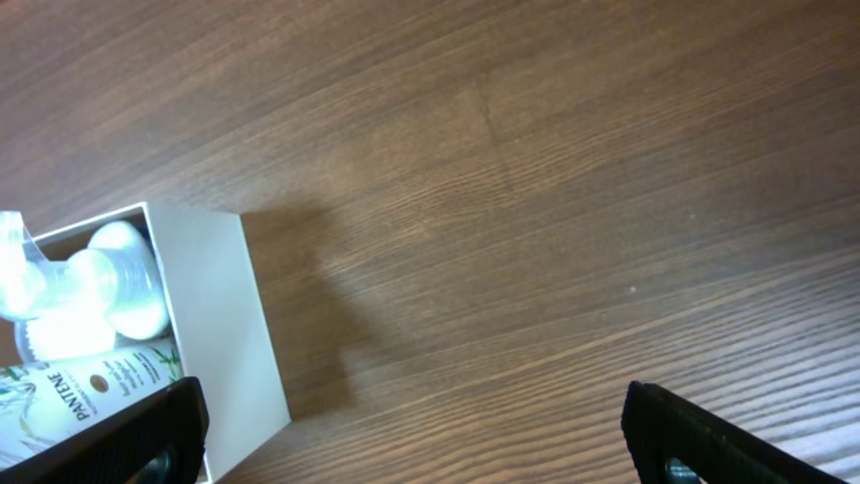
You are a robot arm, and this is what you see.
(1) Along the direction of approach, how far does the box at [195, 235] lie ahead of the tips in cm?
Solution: 21.5 cm
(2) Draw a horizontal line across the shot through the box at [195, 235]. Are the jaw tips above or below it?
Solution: below
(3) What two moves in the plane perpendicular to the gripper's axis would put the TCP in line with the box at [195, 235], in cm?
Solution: 16.9 cm to the left; 5.7 cm down
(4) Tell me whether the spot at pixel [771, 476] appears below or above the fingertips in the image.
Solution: below
